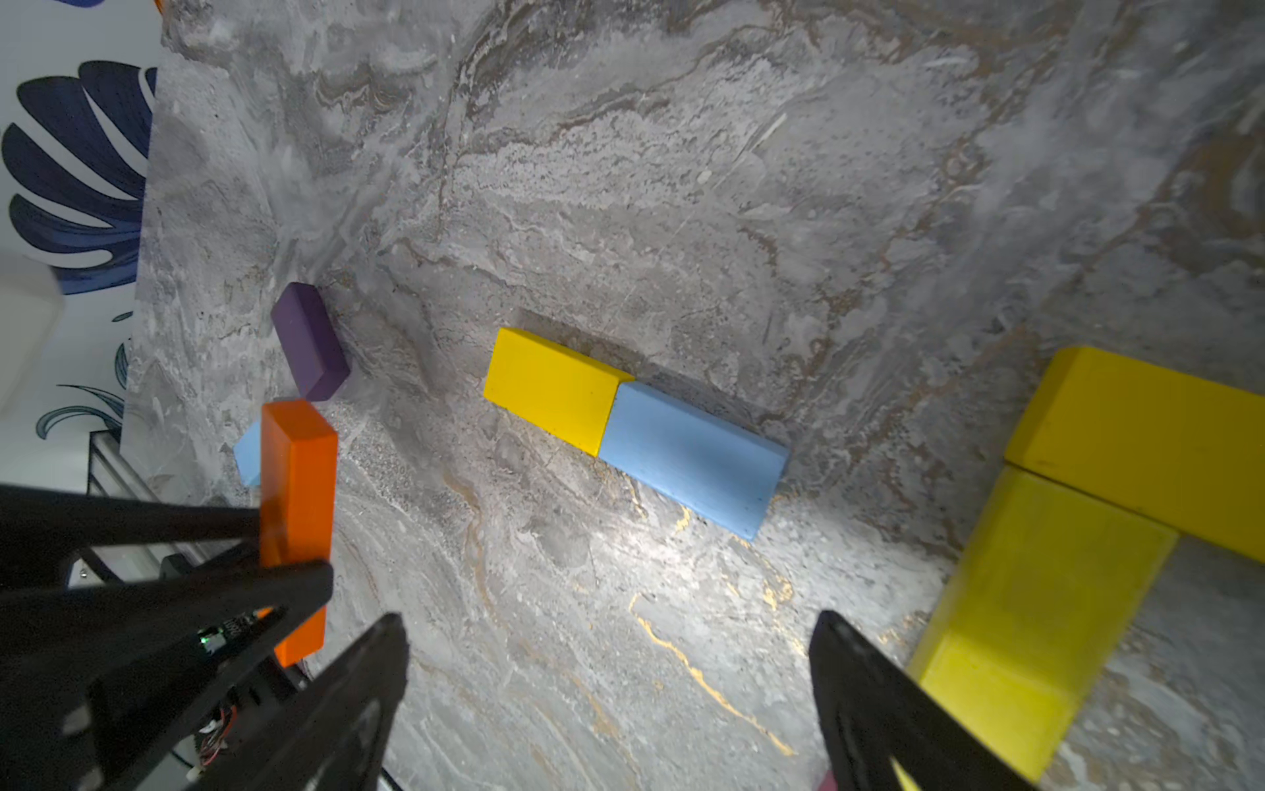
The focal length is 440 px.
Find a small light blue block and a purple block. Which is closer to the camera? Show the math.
Small light blue block: pixel (678, 449), depth ≈ 15.0 cm
Purple block: pixel (300, 320), depth ≈ 25.6 cm
Depths: 15.0 < 25.6
Answer: small light blue block
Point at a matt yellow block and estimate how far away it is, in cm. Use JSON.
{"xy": [1061, 564], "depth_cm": 10.6}
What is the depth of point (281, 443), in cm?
15.6
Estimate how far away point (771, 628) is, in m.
0.15
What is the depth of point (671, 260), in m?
0.17
